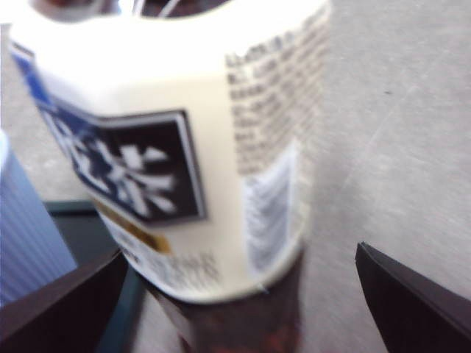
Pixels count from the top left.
1. Depth estimate for the bottle @ column 182, row 114, please. Answer in a sentence.
I'd estimate 2.3 inches.
2. Horizontal and vertical move so the jaws point at the bottle @ column 182, row 114? Answer in a sentence.
0.4 inches to the left and 2.4 inches up should do it.
